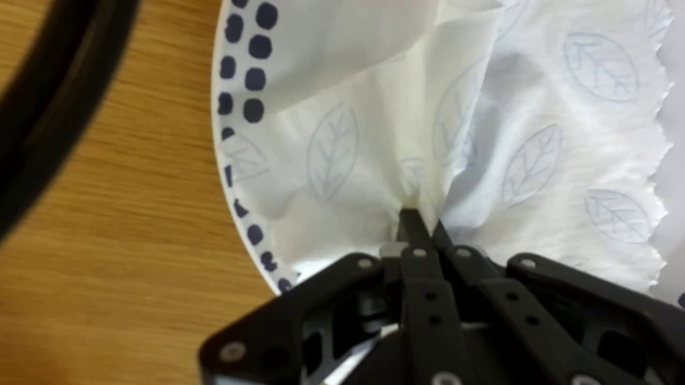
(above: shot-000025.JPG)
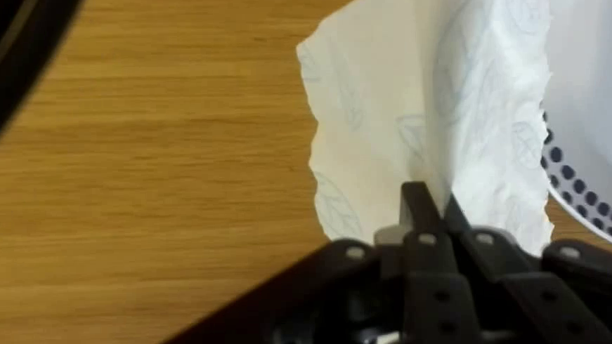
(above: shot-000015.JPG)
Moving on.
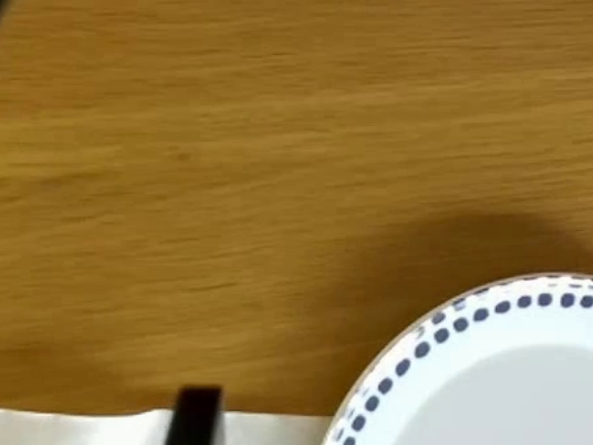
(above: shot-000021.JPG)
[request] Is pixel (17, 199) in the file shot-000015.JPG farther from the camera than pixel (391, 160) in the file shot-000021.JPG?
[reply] nope
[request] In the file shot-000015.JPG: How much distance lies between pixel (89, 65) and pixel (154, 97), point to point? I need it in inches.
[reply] 1.5 inches
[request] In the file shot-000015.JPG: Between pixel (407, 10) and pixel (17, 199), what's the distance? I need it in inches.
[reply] 10.2 inches
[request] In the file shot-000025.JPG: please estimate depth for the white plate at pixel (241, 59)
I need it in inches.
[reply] 5.5 inches
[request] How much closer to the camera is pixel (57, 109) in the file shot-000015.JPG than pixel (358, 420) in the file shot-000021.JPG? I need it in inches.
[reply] 6.8 inches
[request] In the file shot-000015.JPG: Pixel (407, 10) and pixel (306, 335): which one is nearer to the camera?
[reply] pixel (306, 335)
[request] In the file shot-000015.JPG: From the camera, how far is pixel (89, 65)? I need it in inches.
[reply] 11.2 inches
